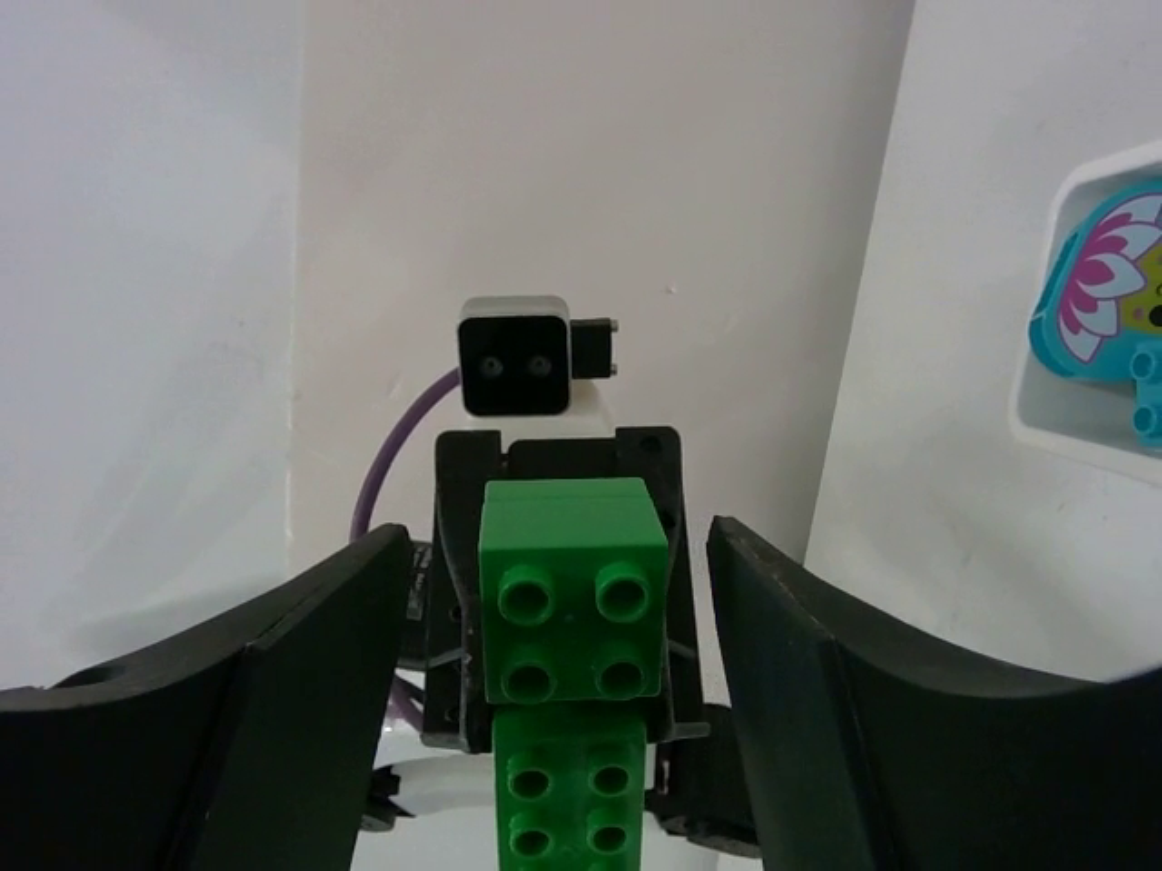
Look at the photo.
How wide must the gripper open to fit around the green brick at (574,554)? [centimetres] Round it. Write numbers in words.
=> Three centimetres
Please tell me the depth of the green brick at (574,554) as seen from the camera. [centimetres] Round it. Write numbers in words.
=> Twelve centimetres
